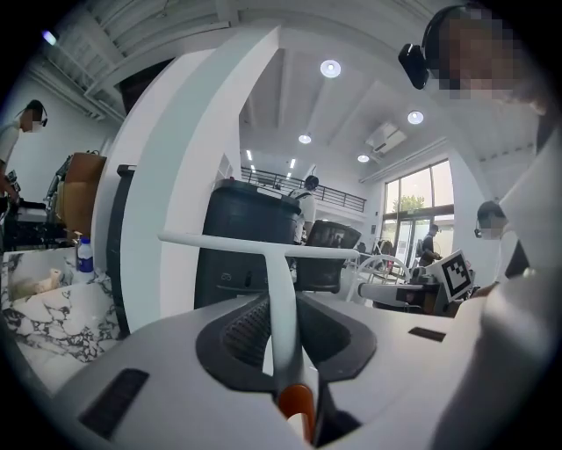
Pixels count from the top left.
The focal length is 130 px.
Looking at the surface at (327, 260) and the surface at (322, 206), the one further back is the surface at (322, 206).
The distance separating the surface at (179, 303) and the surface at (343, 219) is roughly 6.53 m.
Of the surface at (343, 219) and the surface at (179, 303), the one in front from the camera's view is the surface at (179, 303).
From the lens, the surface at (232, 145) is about 2.32 m away.
